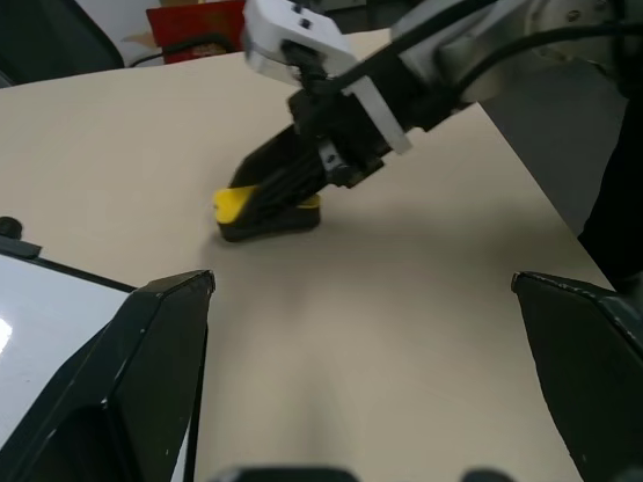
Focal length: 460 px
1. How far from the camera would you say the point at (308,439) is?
22.2 centimeters
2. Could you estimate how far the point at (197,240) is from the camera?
33.4 centimeters
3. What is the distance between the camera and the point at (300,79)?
25.5 centimeters
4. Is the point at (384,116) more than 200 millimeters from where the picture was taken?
Yes
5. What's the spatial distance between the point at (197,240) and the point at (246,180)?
6.2 centimeters
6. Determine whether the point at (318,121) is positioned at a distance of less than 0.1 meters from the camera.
No
